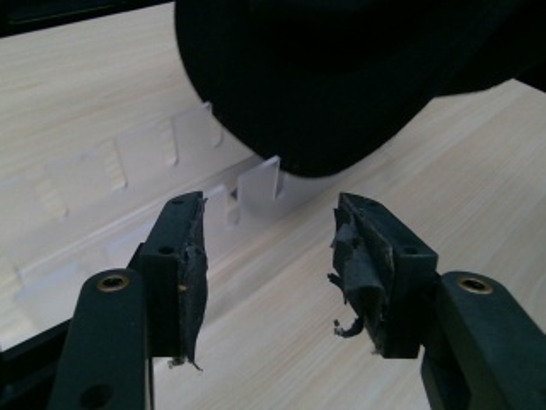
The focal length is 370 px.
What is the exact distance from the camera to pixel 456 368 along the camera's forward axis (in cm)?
7.1

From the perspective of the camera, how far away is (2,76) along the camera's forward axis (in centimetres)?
34.2

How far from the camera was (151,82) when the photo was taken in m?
0.368

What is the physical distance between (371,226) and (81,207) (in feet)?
0.612

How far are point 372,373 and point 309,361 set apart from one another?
1.39 inches

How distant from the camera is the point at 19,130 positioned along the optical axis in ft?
0.962

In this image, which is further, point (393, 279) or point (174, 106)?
point (174, 106)

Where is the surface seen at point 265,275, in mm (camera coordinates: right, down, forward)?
(-5, 45, 238)

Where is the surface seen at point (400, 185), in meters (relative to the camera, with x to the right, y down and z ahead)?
(0.104, -0.016, 0.316)

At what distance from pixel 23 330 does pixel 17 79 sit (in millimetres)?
269

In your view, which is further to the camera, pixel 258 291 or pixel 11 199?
pixel 258 291

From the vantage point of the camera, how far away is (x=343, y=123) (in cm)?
19.2

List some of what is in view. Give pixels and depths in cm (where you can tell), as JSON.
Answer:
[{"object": "dark cap", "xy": [323, 77], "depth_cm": 19.7}, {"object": "slotted clear rack", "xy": [135, 183]}]

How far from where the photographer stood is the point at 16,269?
0.212 meters

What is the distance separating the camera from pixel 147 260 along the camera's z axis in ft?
0.235

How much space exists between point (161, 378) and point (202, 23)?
0.664 feet

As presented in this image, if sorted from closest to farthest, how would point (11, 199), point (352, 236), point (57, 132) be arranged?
point (352, 236)
point (11, 199)
point (57, 132)

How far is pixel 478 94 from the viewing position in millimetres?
440
